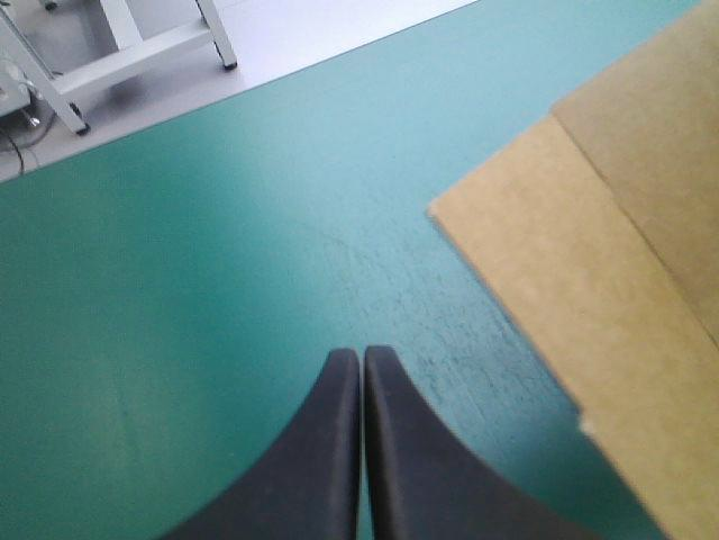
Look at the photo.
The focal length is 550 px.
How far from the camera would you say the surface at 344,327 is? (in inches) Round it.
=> 15 inches
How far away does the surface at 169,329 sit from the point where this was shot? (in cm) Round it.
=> 40 centimeters
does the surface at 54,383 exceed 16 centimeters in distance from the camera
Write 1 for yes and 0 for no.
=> 1
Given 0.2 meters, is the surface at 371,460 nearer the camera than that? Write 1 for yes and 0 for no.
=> 1
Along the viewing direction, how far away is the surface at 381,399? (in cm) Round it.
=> 9 centimeters
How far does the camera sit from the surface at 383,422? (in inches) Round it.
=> 3 inches
